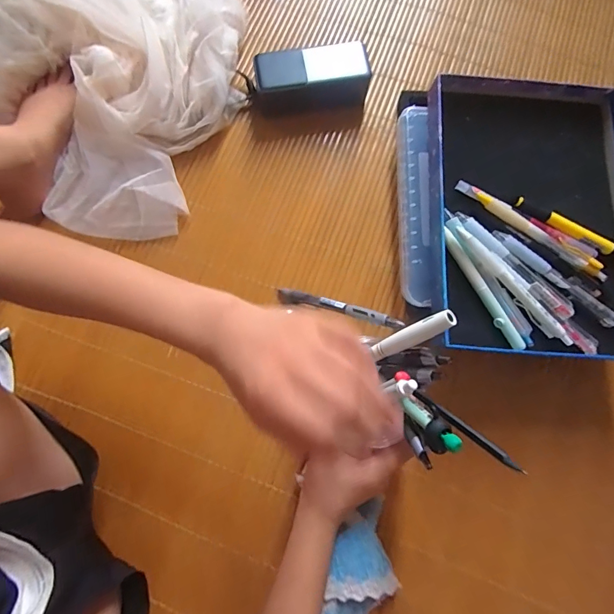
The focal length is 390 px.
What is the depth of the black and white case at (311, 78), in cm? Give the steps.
Opposite edges: (253, 86), (371, 72)
True size: about 13.7 cm
Size in pixels = sqrt((371 - 253)^2 + (86 - 72)^2) = 119 px
Distance from the camera = focal length * true size / size in pixels = 390 * 13.7 / 119 = 44.9 cm
